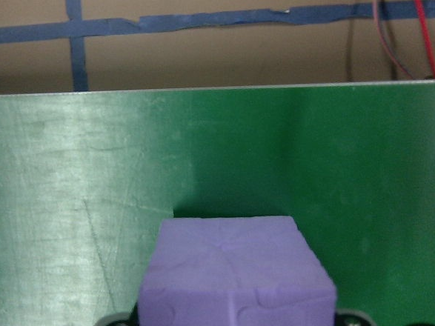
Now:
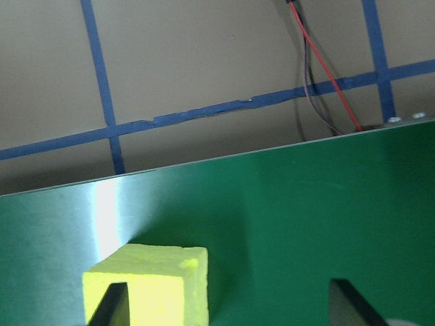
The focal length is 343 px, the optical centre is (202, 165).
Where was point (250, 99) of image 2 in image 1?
[286, 10]
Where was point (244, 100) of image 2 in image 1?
[279, 10]
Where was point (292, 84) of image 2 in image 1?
out of view
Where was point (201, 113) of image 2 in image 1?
[211, 21]
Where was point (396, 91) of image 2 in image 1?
out of view
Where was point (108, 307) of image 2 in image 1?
on the gripper
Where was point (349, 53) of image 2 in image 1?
out of view
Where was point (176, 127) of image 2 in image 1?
[171, 36]
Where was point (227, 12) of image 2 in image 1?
out of view
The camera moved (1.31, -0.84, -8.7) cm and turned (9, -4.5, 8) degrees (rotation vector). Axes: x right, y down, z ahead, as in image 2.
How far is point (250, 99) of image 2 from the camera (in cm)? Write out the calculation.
Same point in image 1: (286, 10)
Lens distortion: small
Without the rotation = (286, 10) rotated by (-9, 4.5, -8) degrees = (291, 57)
Disparity in y = 57 - 99 = -42 px
Pixels from centre = 57 - 165 = -108 px
Depth = (focal length × move down - pixels from centre × move ahead) / disparity = (343 × (-0.84) - (-108) × (-8.7)) / (-42) = (-288.12 - 939.6) / (-42) = -1227.72 / (-42) = 29.2 cm
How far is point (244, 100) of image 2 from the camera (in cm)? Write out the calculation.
Same point in image 1: (279, 10)
Lens distortion: small
Without the rotation = (279, 10) rotated by (-9, 4.5, -8) degrees = (284, 58)
Disparity in y = 58 - 100 = -42 px
Pixels from centre = 58 - 165 = -107 px
Depth = (focal length × move down - pixels from centre × move ahead) / disparity = (343 × (-0.84) - (-107) × (-8.7)) / (-42) = (-288.12 - 930.9) / (-42) = -1219.02 / (-42) = 29.0 cm
